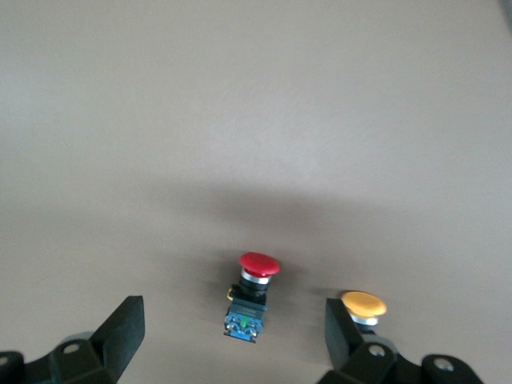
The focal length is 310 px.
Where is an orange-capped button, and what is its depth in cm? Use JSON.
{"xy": [365, 306], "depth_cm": 28.6}
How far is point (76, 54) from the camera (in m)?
0.314
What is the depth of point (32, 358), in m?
0.346
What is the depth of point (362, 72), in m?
0.295
